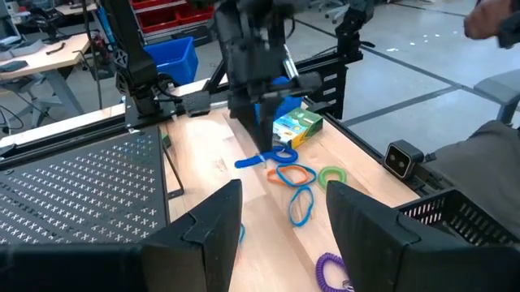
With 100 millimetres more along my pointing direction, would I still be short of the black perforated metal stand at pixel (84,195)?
yes
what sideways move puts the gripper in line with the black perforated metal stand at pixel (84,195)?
left 206 millimetres
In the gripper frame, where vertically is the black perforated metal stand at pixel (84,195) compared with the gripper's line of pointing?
down 91 millimetres
